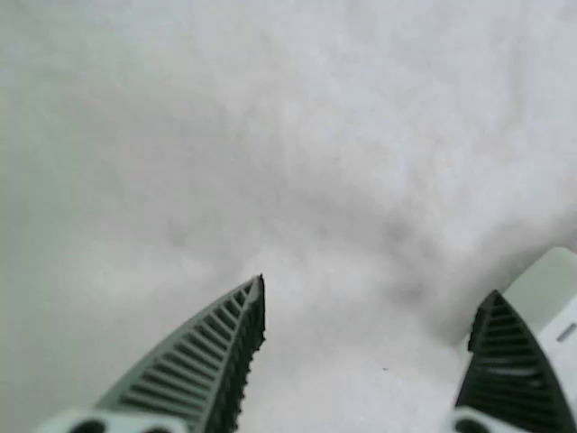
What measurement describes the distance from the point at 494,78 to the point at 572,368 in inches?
3.42

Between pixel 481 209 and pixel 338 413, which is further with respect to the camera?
pixel 338 413

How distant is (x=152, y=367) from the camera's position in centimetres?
8.5

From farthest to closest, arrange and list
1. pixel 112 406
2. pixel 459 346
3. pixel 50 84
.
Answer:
1. pixel 459 346
2. pixel 50 84
3. pixel 112 406

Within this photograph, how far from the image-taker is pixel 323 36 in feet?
0.362

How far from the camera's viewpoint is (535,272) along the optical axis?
0.418 feet

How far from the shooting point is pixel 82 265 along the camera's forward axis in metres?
0.136

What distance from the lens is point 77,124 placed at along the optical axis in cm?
12.1

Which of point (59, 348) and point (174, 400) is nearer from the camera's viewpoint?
point (174, 400)

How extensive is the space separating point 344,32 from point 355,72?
0.011 meters

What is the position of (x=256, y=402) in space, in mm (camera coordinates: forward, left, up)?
(152, 12, -70)

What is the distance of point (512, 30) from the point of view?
4.25 inches

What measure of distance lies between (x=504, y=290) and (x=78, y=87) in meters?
0.145

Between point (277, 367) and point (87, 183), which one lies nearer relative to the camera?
point (87, 183)

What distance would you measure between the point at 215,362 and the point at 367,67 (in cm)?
8.5

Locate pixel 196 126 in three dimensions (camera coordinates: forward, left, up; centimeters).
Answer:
(12.0, 2.7, 2.6)

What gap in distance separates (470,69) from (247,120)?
63 mm

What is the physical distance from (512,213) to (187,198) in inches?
3.93

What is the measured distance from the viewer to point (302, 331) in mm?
142

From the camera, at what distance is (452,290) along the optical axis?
0.441 feet

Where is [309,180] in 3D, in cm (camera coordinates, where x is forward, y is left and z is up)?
(12.4, -0.6, 1.1)

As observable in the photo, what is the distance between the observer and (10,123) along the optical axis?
12.1 centimetres

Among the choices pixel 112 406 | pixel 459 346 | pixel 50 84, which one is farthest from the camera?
pixel 459 346
